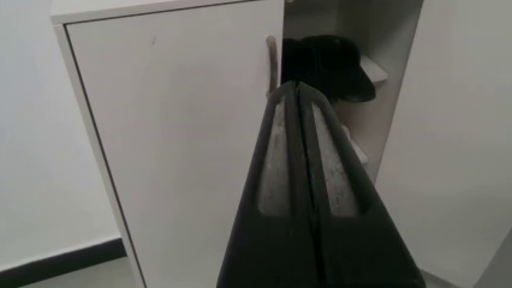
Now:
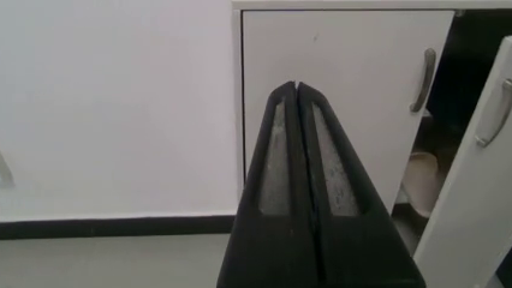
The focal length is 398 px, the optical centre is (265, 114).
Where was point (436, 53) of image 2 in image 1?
[277, 39]
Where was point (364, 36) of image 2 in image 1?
[204, 33]
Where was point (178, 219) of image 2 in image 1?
[72, 254]
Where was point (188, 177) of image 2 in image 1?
[72, 207]
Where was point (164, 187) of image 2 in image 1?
[47, 225]
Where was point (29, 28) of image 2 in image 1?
out of view
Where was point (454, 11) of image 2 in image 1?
out of view
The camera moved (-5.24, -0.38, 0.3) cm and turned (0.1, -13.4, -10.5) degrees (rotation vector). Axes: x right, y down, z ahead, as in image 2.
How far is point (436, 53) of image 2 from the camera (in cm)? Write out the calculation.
Match in image 1: (277, 39)
Lens distortion: small
Without the rotation = (277, 39) rotated by (-0.1, 13.4, 10.5) degrees = (386, 49)
Disparity in x = 386 - 436 = -50 px
Pixels from centre = 386 - 265 = 121 px
Depth = (focal length * move right - pixels from centre * move ahead) / disparity = (398 * (-5.24) - 121 * 0.3) / (-50) = (-2085.52 - 36.3) / (-50) = -2121.82 / (-50) = 42.4 cm
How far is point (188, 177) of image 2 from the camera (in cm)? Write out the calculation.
Match in image 1: (72, 207)
Lens distortion: small
Without the rotation = (72, 207) rotated by (-0.1, 13.4, 10.5) degrees = (164, 174)
Disparity in x = 164 - 188 = -24 px
Pixels from centre = 164 - 265 = -101 px
Depth = (focal length * move right - pixels from centre * move ahead) / disparity = (398 * (-5.24) - (-101) * 0.3) / (-24) = (-2085.52 - (-30.3)) / (-24) = -2055.22 / (-24) = 85.6 cm
